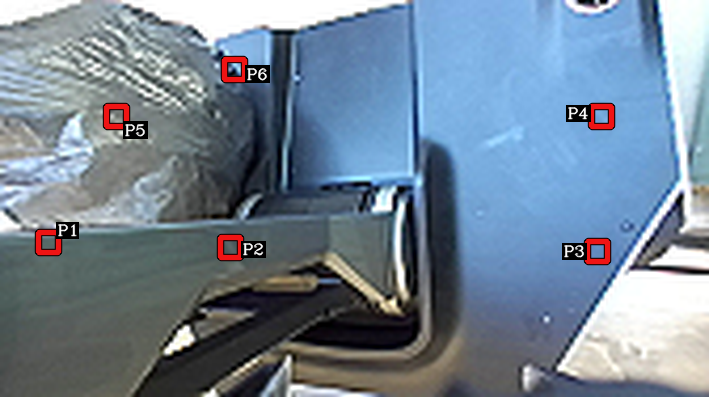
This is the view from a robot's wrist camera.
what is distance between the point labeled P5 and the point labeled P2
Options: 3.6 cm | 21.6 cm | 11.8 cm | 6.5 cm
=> 21.6 cm
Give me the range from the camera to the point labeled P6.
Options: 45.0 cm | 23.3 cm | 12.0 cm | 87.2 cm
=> 45.0 cm
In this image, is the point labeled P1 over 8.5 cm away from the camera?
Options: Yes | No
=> Yes
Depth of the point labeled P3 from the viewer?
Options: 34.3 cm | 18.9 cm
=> 34.3 cm
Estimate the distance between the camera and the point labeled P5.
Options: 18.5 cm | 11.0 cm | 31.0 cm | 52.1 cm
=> 31.0 cm
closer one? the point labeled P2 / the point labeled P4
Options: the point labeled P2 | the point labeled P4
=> the point labeled P2
